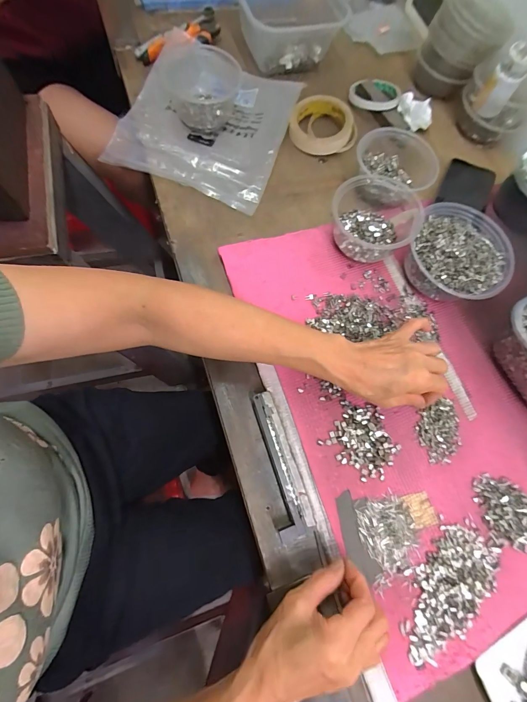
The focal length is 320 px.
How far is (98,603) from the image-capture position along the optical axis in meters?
0.408

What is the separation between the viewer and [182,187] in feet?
1.493

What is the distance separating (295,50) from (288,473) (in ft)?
2.162

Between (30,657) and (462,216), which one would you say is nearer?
(30,657)

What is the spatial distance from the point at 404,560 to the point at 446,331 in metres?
0.282

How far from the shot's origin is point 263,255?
43.0 centimetres

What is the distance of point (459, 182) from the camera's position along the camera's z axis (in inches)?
23.09

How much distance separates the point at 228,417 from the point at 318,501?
13.7 centimetres

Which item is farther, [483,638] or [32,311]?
[483,638]

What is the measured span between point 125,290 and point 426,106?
0.579 meters

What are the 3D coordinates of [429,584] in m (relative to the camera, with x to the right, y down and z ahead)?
(0.172, 0.242, 0.330)

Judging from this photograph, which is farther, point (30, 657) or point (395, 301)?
point (395, 301)

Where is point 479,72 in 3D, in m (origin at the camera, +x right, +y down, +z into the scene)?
(0.338, -0.435, 0.498)

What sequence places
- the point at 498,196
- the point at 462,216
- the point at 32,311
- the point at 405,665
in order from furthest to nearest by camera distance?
the point at 498,196 → the point at 462,216 → the point at 405,665 → the point at 32,311

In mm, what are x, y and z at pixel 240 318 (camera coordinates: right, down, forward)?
(-22, -31, 308)

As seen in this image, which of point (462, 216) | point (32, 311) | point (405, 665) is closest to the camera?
point (32, 311)

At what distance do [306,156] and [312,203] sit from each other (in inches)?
3.32

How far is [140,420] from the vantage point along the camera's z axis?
540 mm

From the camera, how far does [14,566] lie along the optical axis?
25.1 centimetres

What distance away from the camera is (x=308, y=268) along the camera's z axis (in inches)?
17.05

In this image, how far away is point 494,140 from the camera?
53.8 centimetres

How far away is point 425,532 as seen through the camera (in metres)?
0.349

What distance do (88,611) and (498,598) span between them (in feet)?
1.575
